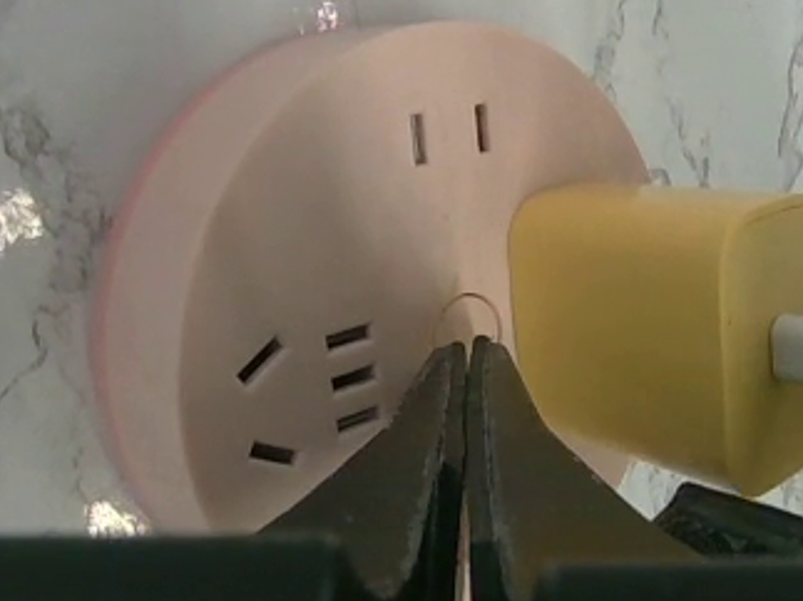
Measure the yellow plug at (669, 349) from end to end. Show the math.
Real size ≈ 4.0 cm
Opposite edges: (669, 189), (669, 465)
Size in pixels = 465 - 189 = 276 px
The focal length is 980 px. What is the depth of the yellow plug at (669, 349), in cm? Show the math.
Depth = focal length * real size / size in pixels = 980 * 4.0 / 276 = 14.2 cm
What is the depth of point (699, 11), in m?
0.233
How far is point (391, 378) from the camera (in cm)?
14.7
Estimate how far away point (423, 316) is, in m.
0.149
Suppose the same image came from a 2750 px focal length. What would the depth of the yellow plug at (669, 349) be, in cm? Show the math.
Depth = focal length * real size / size in pixels = 2750 * 4.0 / 276 = 39.9 cm
